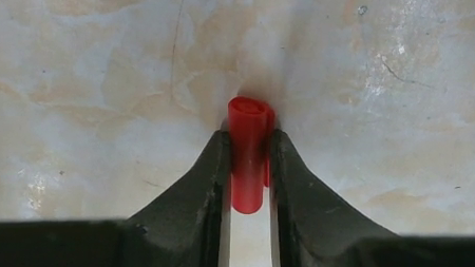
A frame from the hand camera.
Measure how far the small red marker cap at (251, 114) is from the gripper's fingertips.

1.5 cm

